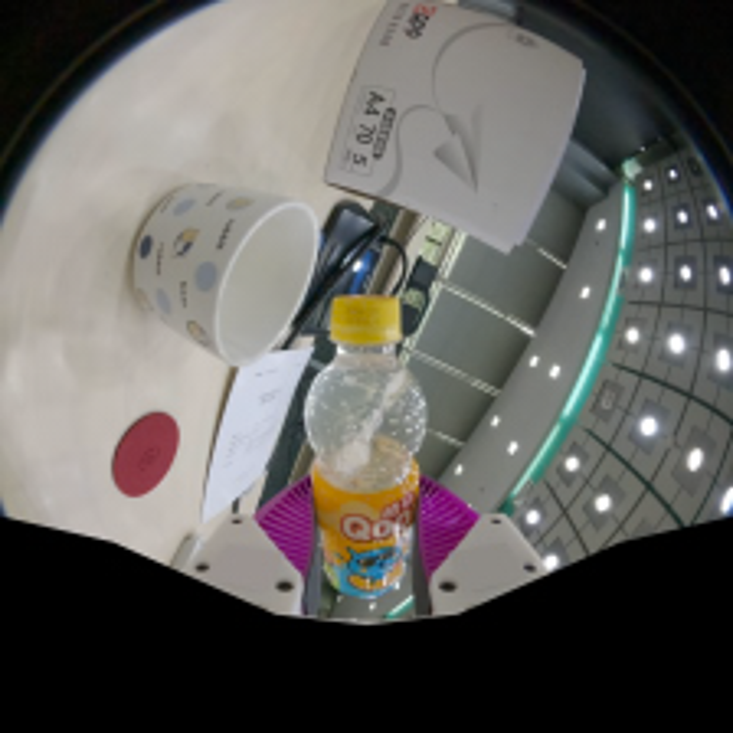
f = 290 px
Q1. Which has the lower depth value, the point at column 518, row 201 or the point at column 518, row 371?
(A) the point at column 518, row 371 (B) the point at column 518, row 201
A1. (B) the point at column 518, row 201

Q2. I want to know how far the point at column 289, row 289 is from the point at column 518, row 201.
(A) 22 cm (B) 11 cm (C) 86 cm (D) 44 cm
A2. (A) 22 cm

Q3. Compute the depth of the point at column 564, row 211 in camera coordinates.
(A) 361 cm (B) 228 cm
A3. (A) 361 cm

